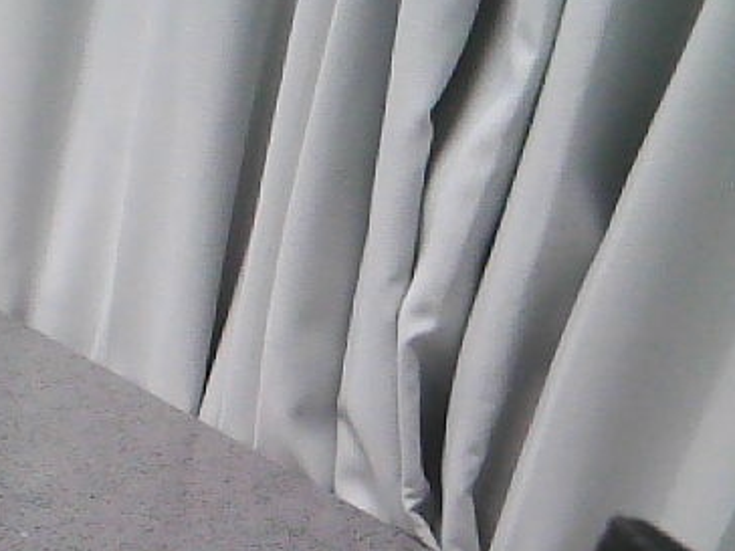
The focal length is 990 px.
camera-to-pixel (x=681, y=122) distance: 20.1 inches
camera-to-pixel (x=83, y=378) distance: 28.2 inches
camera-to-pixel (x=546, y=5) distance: 20.9 inches
